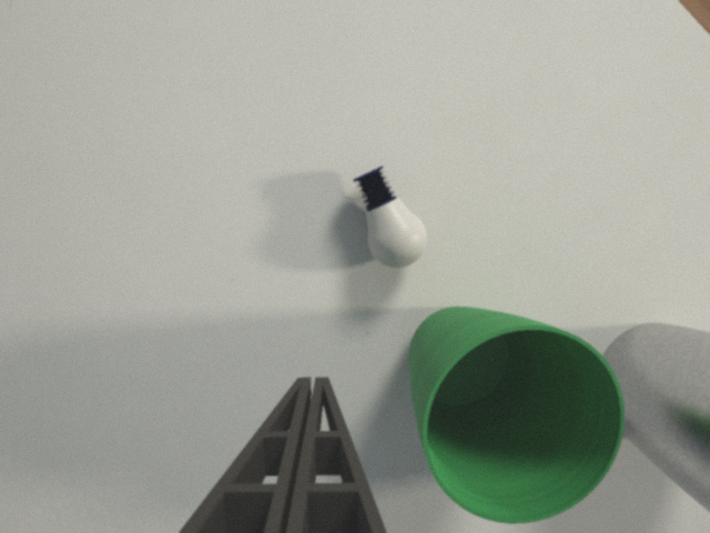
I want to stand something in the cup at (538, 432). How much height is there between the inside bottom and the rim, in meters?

0.059

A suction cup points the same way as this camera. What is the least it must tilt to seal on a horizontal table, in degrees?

9

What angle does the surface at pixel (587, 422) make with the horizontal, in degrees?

84

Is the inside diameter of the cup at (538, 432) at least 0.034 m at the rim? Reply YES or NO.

YES

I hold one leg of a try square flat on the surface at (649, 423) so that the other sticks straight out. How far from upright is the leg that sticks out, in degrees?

87

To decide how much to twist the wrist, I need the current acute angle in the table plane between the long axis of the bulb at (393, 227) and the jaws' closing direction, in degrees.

66

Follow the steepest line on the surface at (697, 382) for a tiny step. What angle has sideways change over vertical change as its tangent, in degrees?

2

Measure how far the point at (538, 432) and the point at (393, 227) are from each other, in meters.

0.081

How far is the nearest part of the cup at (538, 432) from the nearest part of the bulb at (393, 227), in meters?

0.020

